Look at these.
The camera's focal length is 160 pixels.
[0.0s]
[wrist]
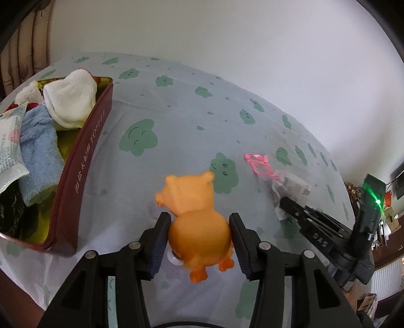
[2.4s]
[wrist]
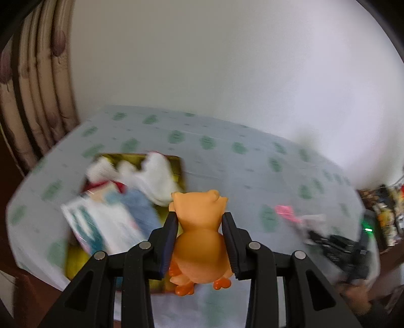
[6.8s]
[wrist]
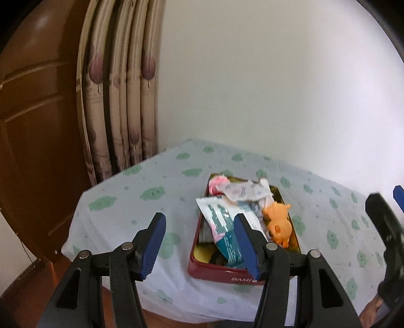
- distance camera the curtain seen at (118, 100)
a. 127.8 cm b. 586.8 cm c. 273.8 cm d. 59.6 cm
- d.
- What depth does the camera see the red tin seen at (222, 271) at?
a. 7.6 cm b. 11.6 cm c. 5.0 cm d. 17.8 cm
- d.
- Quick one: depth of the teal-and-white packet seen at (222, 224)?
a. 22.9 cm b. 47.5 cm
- a.
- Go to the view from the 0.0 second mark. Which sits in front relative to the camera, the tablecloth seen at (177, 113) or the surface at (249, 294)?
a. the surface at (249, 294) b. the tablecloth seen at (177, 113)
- a.
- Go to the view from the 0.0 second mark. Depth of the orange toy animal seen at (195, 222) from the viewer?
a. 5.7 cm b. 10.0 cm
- b.
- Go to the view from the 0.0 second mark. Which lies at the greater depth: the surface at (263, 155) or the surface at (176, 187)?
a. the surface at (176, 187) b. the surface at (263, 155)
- b.
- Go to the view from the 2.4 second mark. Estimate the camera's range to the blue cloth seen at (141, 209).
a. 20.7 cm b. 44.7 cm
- a.
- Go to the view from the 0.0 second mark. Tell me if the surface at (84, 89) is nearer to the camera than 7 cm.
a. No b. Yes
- a.
